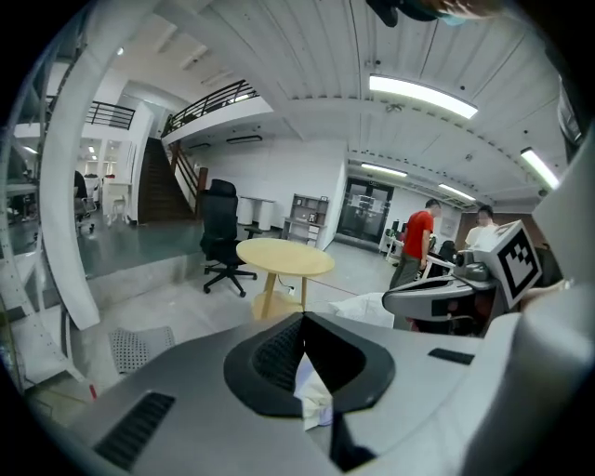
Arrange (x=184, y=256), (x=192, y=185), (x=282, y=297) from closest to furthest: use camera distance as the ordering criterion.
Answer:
(x=282, y=297)
(x=184, y=256)
(x=192, y=185)

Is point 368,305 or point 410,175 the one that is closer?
point 368,305

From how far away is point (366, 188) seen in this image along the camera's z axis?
4.721 meters

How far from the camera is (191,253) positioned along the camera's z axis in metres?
1.400

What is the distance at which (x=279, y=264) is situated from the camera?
65.3cm

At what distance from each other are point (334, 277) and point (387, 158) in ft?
11.277

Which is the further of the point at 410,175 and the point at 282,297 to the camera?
the point at 410,175

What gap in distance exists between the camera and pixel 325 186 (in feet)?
10.293

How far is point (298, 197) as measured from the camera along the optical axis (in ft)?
11.018

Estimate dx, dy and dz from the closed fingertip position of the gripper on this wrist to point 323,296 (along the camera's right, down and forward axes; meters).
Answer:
(0.279, 0.633, 1.591)

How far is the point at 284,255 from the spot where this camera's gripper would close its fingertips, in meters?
0.697

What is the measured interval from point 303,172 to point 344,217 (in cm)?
264.6

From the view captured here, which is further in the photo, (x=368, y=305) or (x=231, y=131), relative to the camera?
(x=231, y=131)

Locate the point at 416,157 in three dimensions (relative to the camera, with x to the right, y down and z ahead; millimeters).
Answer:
(2762, -2004, 2465)

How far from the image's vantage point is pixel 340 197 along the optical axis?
411.2 cm

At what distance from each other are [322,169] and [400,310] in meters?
3.485

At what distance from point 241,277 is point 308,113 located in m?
3.074

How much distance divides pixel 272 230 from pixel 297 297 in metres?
2.281

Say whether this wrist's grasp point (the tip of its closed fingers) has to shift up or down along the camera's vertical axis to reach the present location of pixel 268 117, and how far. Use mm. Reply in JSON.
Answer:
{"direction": "up", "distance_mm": 2455}

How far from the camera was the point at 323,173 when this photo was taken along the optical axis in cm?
310.5

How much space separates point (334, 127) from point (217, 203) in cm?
281.7

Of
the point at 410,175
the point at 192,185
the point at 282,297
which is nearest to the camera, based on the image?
the point at 282,297

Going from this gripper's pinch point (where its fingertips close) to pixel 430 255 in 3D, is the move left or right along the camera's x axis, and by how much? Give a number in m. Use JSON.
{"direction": "right", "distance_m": 2.326}

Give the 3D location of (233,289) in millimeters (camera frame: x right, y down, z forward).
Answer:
(-743, 534, 1445)

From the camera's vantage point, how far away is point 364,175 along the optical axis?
14.508 feet

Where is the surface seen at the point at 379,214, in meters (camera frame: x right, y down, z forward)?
(2.908, -1.014, 4.711)

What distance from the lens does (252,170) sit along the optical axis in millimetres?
3659
